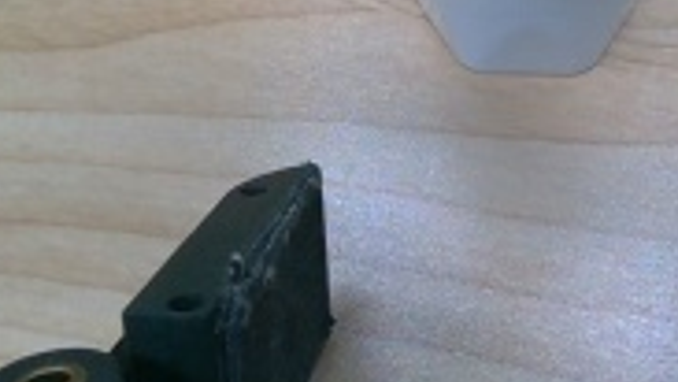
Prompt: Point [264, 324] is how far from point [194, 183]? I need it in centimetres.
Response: About 5 cm

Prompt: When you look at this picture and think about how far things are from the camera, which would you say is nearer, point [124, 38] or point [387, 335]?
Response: Point [387, 335]

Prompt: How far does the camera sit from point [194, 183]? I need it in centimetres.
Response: About 12 cm

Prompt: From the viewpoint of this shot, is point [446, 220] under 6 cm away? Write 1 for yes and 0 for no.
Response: 0

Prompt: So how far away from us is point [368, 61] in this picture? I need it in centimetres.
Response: About 13 cm

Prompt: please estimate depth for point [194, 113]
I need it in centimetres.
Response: About 13 cm

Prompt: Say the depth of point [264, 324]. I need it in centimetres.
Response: About 7 cm

